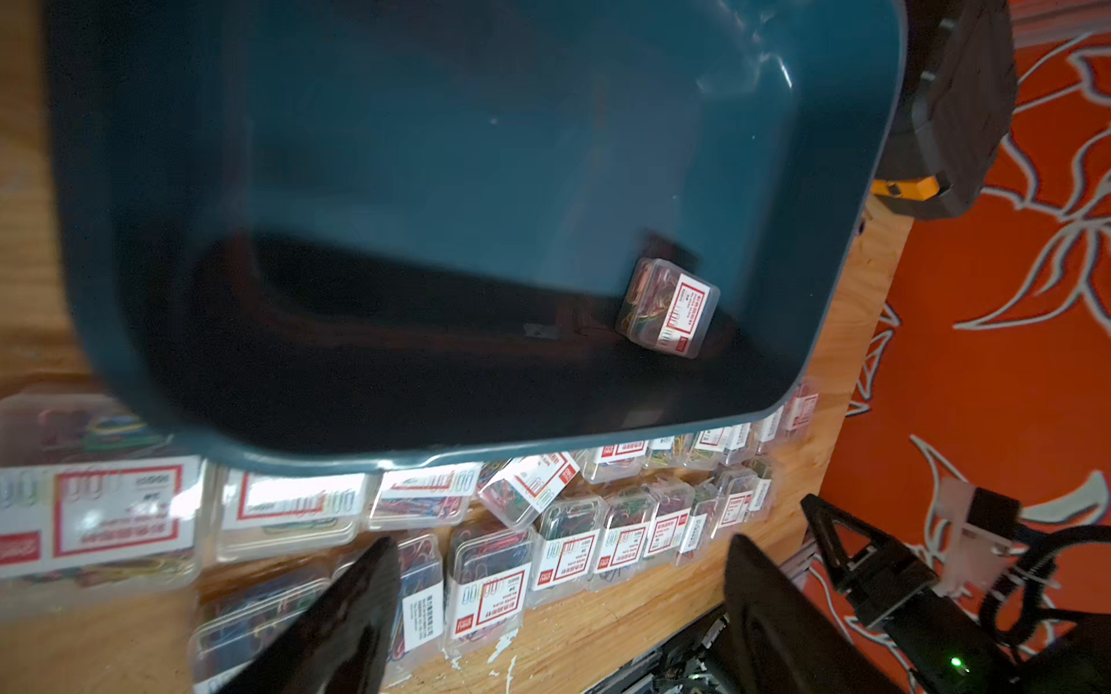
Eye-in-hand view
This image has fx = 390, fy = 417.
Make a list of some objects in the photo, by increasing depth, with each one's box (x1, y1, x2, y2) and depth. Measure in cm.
- clear plastic box: [213, 467, 366, 562]; 15.3 cm
- blue plastic bin: [45, 0, 906, 474]; 15.8 cm
- clear plastic box: [188, 567, 329, 694]; 16.6 cm
- clear plastic box: [365, 462, 483, 531]; 19.6 cm
- clear plastic box: [332, 533, 444, 687]; 21.0 cm
- clear plastic box: [477, 452, 579, 530]; 22.3 cm
- clear plastic box: [443, 524, 538, 657]; 23.1 cm
- clear plastic box: [616, 259, 720, 359]; 24.6 cm
- clear plastic box: [526, 494, 608, 608]; 26.1 cm
- clear plastic box: [575, 441, 649, 484]; 26.6 cm
- clear plastic box: [643, 434, 693, 470]; 29.8 cm
- clear plastic box: [587, 486, 658, 592]; 30.0 cm
- clear plastic box: [642, 479, 695, 570]; 33.0 cm
- clear plastic box: [683, 427, 730, 471]; 33.3 cm
- clear plastic box: [675, 480, 722, 567]; 36.1 cm
- clear plastic box: [724, 423, 755, 466]; 36.4 cm
- clear plastic box: [711, 466, 759, 539]; 39.2 cm
- clear plastic box: [781, 380, 819, 443]; 41.8 cm
- clear plastic box: [745, 456, 778, 522]; 44.5 cm

